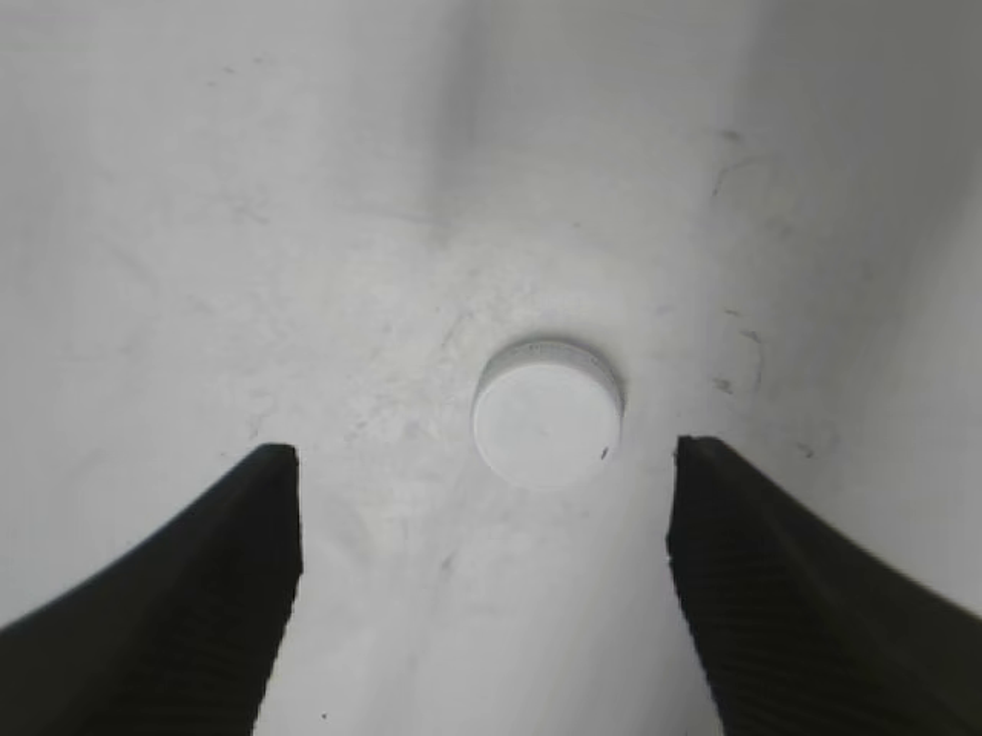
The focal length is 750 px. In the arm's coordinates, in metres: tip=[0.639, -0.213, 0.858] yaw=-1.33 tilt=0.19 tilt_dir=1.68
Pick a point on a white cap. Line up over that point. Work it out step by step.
White cap: at (547, 414)
Going straight down, the gripper lands at: (537, 322)
Offset right in the image: about 0.005 m
Offset up in the image: about -0.023 m
Image right, in the arm's axes = (cos(yaw), sin(yaw)) = (cos(-1.33), sin(-1.33)) = (0.238, -0.971)
Image up, in the arm's axes = (-sin(yaw), cos(yaw)) = (0.971, 0.238)
Move = offset right * image right + offset up * image up = 0.005 * (0.238, -0.971) + (-0.023) * (0.971, 0.238) = (-0.021, -0.010) m
Target = tip + move = (0.639, -0.213) + (-0.021, -0.010) = (0.618, -0.223) m
Length of the move = sqrt((-0.021)^2 + (-0.010)^2) = 0.023 m
Lined up before the move (within 0.02 m)? 0.023 >= 0.02, so no
